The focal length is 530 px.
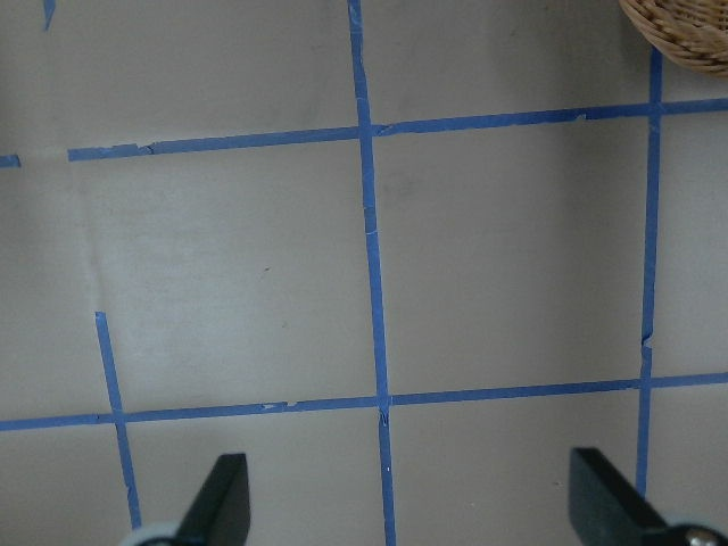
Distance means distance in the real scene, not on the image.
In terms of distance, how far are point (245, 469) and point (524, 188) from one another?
1.189 feet

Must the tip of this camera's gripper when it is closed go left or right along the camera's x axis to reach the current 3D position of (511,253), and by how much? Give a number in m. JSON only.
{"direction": "right", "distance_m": 0.112}

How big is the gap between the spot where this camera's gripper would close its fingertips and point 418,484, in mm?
369

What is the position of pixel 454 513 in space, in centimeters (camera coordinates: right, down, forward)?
(8.4, 23.0, 50.5)

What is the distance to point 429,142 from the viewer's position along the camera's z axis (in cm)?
43.4

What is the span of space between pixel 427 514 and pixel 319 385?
16.7 centimetres

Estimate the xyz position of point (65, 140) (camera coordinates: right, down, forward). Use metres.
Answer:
(-0.249, -0.110, 0.437)

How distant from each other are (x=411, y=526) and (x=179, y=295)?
0.308 m

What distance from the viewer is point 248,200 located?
1.460 ft

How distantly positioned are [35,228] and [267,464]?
294 millimetres

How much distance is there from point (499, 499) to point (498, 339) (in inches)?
6.31

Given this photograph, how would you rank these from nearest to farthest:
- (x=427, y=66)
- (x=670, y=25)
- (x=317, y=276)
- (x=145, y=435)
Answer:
(x=670, y=25) → (x=427, y=66) → (x=317, y=276) → (x=145, y=435)

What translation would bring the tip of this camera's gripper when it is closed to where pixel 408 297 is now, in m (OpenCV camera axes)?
(0.025, -0.036, 0.301)

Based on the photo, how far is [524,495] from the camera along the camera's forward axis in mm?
500

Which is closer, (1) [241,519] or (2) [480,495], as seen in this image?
(1) [241,519]

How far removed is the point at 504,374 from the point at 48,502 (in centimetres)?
45.2

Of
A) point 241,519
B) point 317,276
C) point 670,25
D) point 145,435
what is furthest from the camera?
point 145,435

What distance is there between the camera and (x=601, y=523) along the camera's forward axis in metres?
0.125

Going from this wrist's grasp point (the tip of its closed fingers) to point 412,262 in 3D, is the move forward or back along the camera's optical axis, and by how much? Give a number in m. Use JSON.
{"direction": "forward", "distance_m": 0.295}

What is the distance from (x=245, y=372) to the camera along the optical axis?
0.477 metres

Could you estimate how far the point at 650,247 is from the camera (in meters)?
0.451

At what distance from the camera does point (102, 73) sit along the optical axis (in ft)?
1.396

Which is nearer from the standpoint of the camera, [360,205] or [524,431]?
[360,205]

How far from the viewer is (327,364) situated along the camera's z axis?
475mm

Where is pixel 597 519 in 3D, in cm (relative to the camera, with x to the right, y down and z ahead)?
(5.6, 5.9, 12.7)

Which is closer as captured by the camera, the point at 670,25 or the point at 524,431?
the point at 670,25

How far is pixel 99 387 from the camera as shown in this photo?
0.482 m
